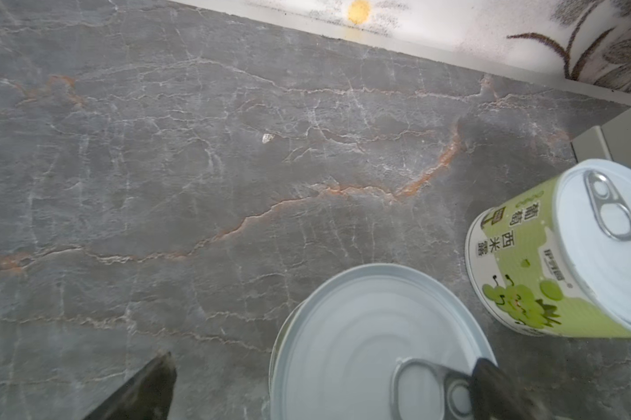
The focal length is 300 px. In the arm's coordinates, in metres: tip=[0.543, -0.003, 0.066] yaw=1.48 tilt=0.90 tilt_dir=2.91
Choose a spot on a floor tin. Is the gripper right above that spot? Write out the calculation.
Floor tin: at (364, 351)
Going straight down, the gripper lands at: (317, 372)
Offset right in the image ≈ 0.015 m
Offset up in the image ≈ 0.005 m
Image right, in the arm's axes = (cos(yaw), sin(yaw)) = (cos(1.48), sin(1.48)) = (0.091, 0.996)
Image up, in the arm's axes = (-sin(yaw), cos(yaw)) = (-0.996, 0.091)
Move = offset right × image right + offset up × image up = 0.015 × (0.091, 0.996) + 0.005 × (-0.996, 0.091) = (-0.004, 0.015) m
New position = tip + move = (0.543, -0.003) + (-0.004, 0.015) = (0.539, 0.012) m
Distance to move = √((-0.004)² + 0.015²) = 0.016 m
Lined up (within 0.02 m)? 0.016 < 0.02, so yes
